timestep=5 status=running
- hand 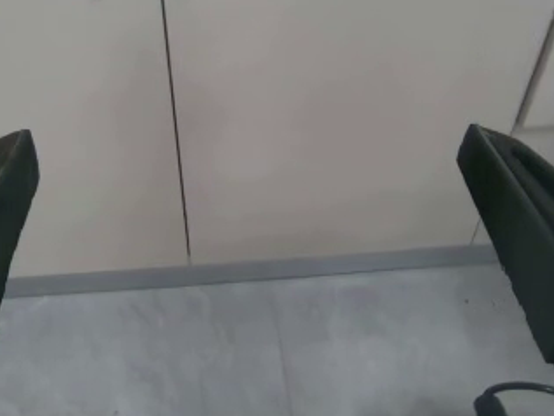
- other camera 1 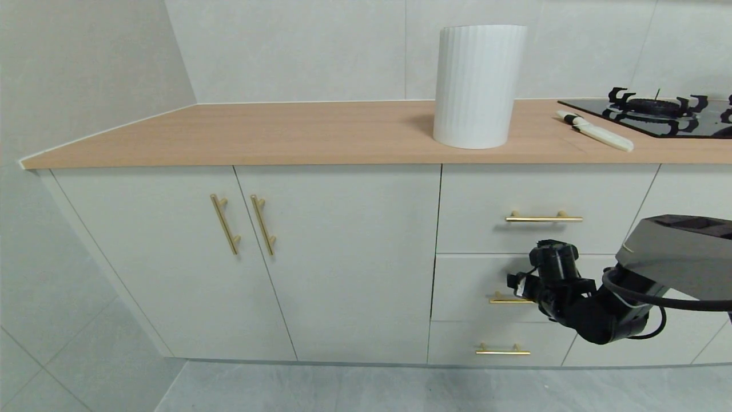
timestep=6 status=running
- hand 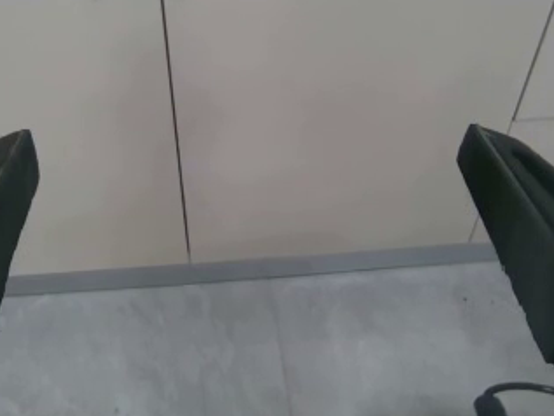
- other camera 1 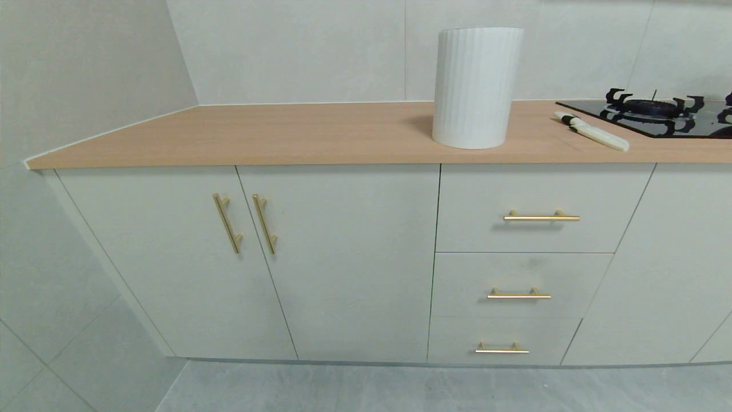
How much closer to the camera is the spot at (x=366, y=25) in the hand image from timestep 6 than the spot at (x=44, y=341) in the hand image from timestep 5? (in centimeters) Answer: 24.5 cm
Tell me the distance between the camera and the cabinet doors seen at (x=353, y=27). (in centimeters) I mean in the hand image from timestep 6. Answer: 59.7 cm
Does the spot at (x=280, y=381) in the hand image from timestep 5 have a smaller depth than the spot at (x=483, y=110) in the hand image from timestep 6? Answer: no
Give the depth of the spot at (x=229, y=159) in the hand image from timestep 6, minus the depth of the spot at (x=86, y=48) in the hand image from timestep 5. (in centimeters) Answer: 14.9 cm
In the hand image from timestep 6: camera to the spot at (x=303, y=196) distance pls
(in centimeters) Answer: 77.0 cm
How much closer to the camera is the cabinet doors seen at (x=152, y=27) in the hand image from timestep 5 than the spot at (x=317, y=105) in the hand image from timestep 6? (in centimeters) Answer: 11.4 cm
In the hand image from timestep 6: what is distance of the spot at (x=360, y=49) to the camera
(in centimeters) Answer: 61.8 cm
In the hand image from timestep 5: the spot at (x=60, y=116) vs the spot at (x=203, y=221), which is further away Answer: the spot at (x=203, y=221)
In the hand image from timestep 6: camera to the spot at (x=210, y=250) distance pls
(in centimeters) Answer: 81.8 cm
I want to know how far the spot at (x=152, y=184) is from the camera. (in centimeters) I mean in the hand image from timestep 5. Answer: 69.8 cm
